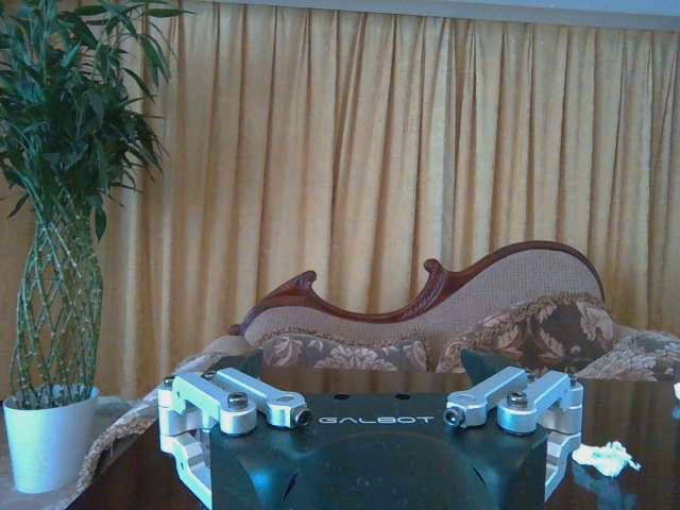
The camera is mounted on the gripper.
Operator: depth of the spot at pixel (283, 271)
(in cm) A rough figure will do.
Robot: The spot at pixel (283, 271) is at a depth of 243 centimetres.
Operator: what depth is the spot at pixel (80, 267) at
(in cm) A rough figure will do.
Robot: Along the camera's viewing axis, the spot at pixel (80, 267) is 171 centimetres out.
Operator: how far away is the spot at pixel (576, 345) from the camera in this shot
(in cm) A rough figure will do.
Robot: From the viewpoint of this photo, the spot at pixel (576, 345) is 161 centimetres away.
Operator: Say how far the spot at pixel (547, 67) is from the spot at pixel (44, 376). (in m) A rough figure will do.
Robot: distance from the spot at pixel (547, 67) to the spot at pixel (44, 376) is roughly 3.04 metres
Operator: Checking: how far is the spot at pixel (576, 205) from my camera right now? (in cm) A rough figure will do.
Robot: In camera coordinates, the spot at pixel (576, 205) has a depth of 247 centimetres.
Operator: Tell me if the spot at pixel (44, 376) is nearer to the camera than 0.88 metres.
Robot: No.
